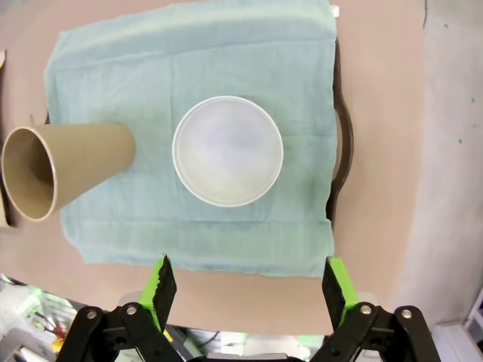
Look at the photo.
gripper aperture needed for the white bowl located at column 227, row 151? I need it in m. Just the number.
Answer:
0.115
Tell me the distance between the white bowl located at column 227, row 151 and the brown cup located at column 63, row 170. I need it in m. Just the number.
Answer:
0.178
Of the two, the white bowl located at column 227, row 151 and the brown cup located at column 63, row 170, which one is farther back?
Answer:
white bowl
